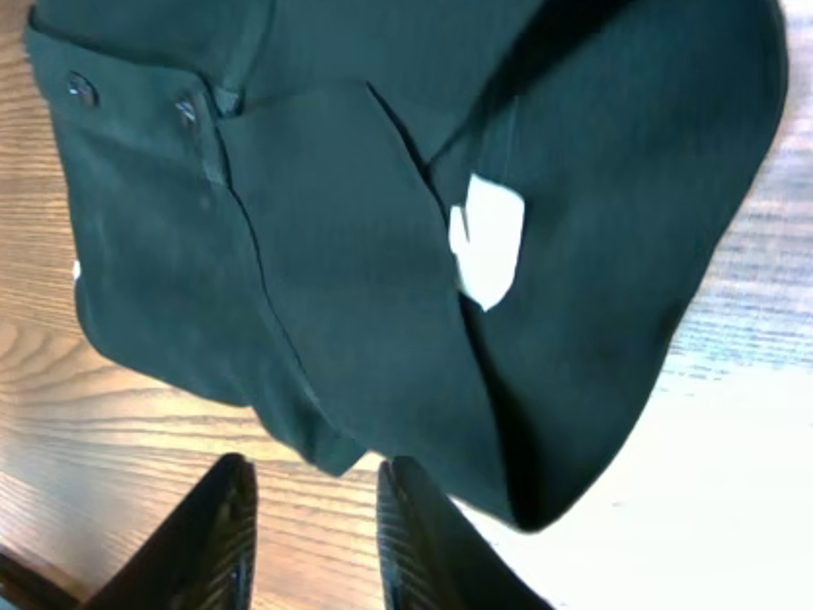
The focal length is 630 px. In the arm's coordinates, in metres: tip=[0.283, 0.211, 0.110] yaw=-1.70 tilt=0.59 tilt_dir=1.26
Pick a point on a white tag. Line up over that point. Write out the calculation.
White tag: pixel (486, 221)
Spot straight below the gripper: (503, 301)
Gap right in the image ≈ -0.006 m
Gap up in the image ≈ 0.020 m
Image right, in the arm's axes = (cos(yaw), sin(yaw)) = (cos(-1.70), sin(-1.70)) = (-0.129, -0.992)
Image up, in the arm's axes = (-sin(yaw), cos(yaw)) = (0.992, -0.129)
Move = gap right · image right + gap up · image up = -0.006 · (-0.129, -0.992) + 0.020 · (0.992, -0.129) = (0.021, 0.003) m
Target = tip + move = (0.283, 0.211) + (0.021, 0.003) = (0.304, 0.214) m
Distance to move = √(0.021² + 0.003²) = 0.021 m
Lined up before moving (within 0.02 m)? 0.021 ≥ 0.02, so no
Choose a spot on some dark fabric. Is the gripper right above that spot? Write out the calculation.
Dark fabric: pixel (305, 61)
Spot straight below the gripper: (503, 301)
Gap right in the image ≈ -0.059 m
Gap up in the image ≈ 0.058 m
Image right, in the arm's axes = (cos(yaw), sin(yaw)) = (cos(-1.70), sin(-1.70)) = (-0.129, -0.992)
Image up, in the arm's axes = (-sin(yaw), cos(yaw)) = (0.992, -0.129)
Move = gap right · image right + gap up · image up = -0.059 · (-0.129, -0.992) + 0.058 · (0.992, -0.129) = (0.065, 0.051) m
Target = tip + move = (0.283, 0.211) + (0.065, 0.051) = (0.348, 0.262) m
Distance to move = √(0.065² + 0.051²) = 0.083 m
Lined up (within 0.02 m)? 0.083 ≥ 0.02, so no
